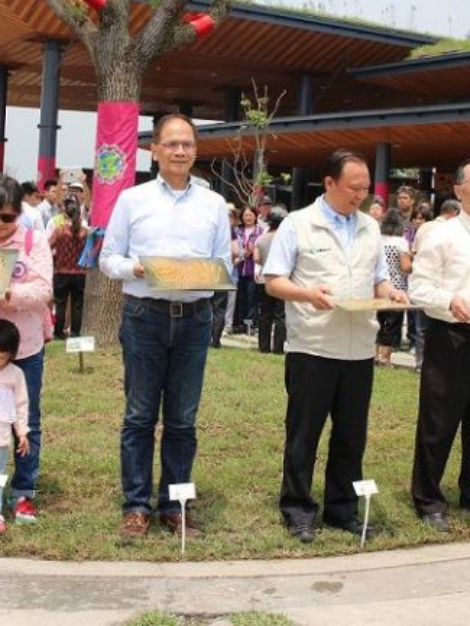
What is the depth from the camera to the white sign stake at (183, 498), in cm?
448.8
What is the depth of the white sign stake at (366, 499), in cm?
462.3
